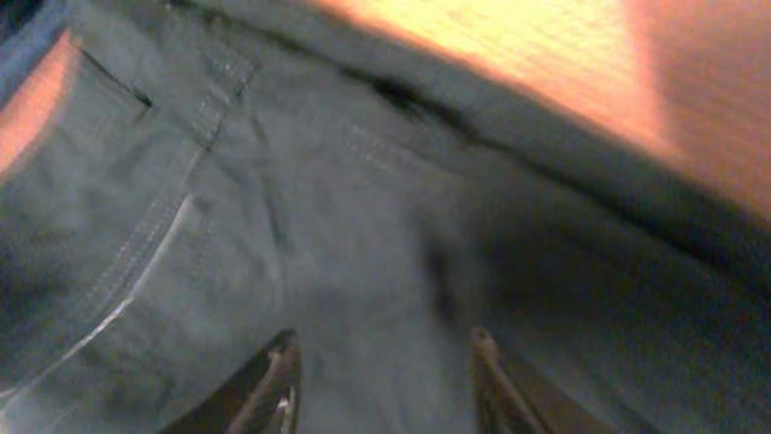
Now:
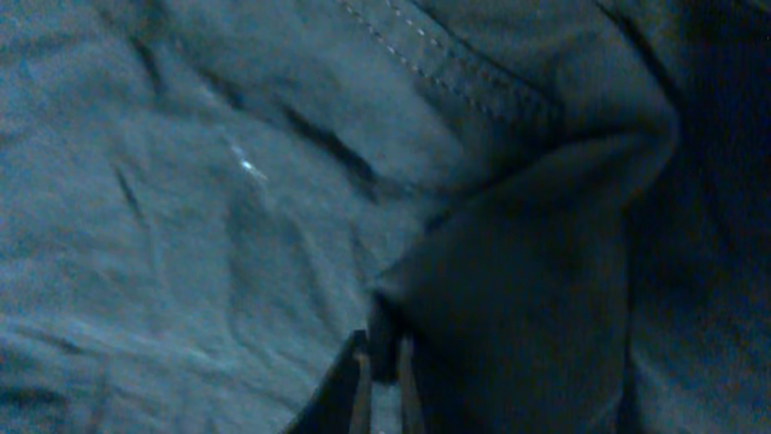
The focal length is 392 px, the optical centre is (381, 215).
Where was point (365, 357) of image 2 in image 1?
on the gripper
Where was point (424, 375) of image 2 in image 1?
on the gripper
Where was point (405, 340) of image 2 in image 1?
on the gripper
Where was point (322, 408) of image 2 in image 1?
on the gripper
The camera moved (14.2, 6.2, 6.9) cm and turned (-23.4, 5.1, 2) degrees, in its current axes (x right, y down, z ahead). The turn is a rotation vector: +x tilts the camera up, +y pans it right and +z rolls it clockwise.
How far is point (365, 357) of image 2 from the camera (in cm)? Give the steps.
Same point in image 1: it moves with the camera, so can't triangulate
Estimated depth ≈ 7.6 cm
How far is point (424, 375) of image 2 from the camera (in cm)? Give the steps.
Same point in image 1: it moves with the camera, so can't triangulate
Estimated depth ≈ 6.8 cm
